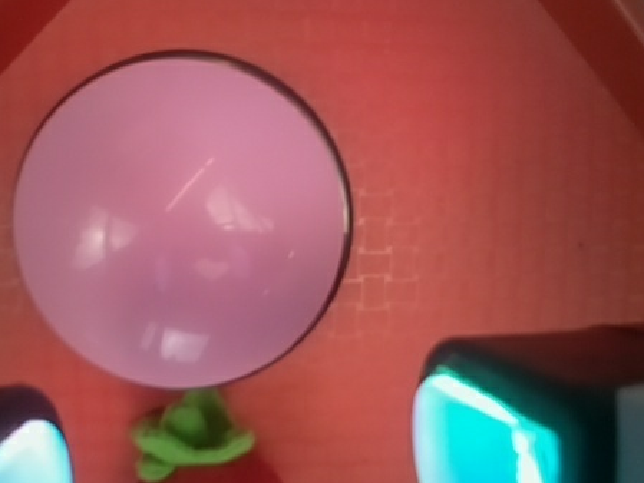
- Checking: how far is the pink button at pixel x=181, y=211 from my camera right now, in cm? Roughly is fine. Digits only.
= 10
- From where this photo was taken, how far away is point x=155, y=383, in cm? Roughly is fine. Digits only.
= 10
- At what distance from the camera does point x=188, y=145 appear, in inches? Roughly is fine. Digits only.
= 4
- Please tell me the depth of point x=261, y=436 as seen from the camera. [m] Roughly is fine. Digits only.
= 0.14
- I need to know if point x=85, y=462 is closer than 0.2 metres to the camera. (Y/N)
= Y
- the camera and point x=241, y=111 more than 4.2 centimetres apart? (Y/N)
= Y
